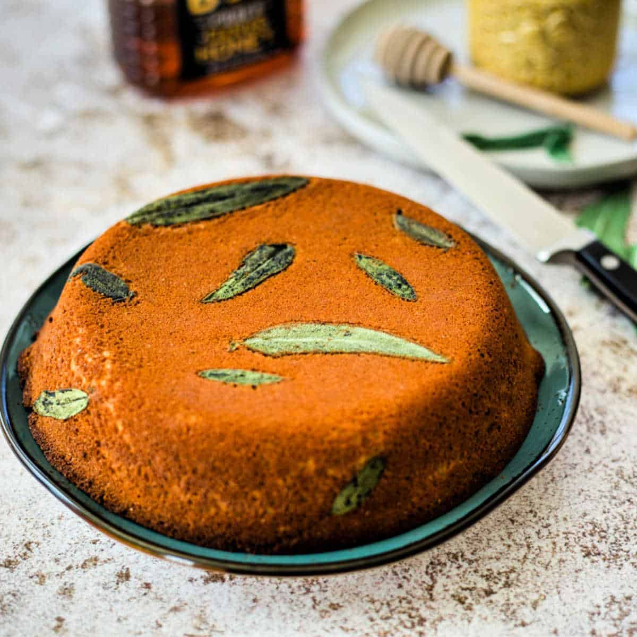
| the round cornbread cake near (x=282, y=367) measured length (cm) | 22 |
